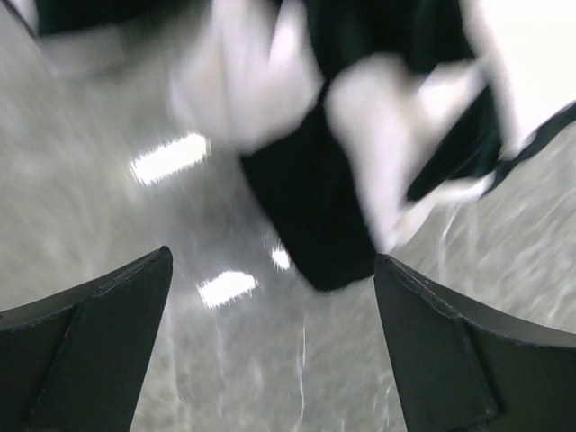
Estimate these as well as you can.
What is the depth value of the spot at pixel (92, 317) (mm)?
90 mm

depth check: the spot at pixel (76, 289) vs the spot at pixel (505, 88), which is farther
the spot at pixel (505, 88)

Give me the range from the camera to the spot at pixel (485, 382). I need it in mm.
65 mm

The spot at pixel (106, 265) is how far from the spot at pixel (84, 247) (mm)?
20 mm

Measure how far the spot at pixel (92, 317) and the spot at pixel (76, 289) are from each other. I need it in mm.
14 mm

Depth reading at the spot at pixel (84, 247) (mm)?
252 mm

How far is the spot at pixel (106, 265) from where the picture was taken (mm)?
257 mm

